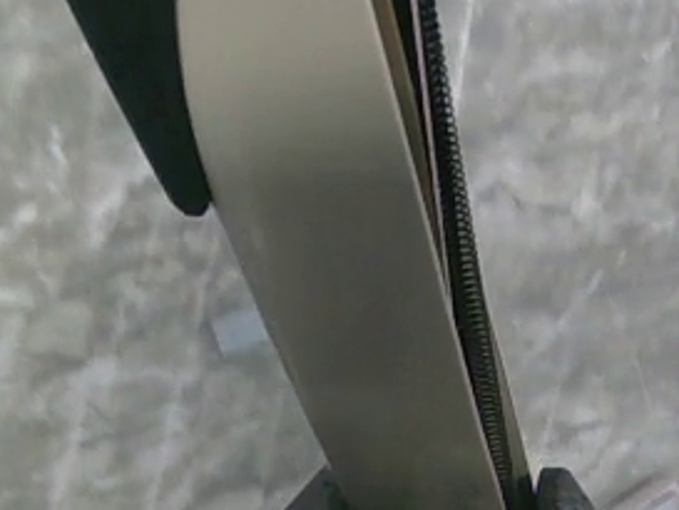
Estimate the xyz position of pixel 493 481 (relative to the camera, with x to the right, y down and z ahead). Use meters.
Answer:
(0.018, 0.026, 0.109)

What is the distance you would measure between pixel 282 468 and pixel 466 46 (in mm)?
170

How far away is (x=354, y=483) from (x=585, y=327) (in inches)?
11.82

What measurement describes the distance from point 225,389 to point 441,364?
0.24m

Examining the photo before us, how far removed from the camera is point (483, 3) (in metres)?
0.38

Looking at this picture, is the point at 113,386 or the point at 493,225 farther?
the point at 493,225

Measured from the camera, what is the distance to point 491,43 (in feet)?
1.24

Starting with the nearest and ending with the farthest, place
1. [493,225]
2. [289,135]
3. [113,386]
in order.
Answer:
[289,135]
[113,386]
[493,225]

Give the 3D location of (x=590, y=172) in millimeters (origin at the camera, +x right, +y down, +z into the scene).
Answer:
(103, -34, 395)

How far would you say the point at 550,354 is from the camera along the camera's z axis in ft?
1.26

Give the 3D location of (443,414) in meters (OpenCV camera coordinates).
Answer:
(0.011, 0.017, 0.104)

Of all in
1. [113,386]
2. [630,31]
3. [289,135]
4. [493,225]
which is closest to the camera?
[289,135]

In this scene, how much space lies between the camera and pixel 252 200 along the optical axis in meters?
0.09

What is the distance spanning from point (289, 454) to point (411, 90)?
269mm

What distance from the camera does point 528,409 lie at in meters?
0.38

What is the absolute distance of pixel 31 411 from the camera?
0.31 m

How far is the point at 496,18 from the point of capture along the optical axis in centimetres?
38.0

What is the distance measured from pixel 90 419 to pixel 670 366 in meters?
0.24

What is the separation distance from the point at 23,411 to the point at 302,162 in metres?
0.25

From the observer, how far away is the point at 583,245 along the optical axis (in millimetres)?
394

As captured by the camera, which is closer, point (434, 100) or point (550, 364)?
point (434, 100)

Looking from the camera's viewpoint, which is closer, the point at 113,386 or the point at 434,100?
the point at 434,100

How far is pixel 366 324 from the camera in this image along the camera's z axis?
9.8cm
